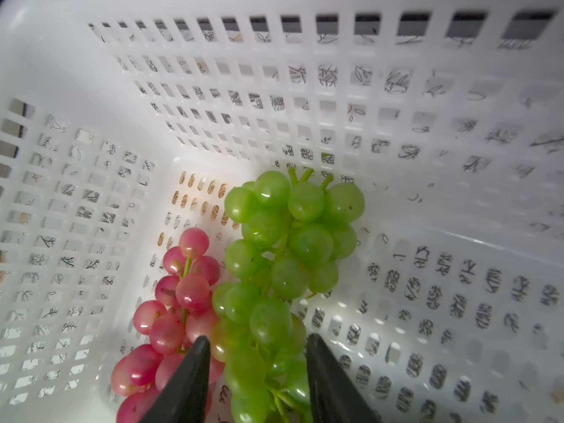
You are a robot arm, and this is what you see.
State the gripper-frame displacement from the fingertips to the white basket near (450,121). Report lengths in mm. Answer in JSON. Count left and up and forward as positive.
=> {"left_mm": -61, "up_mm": 79, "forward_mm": 17}
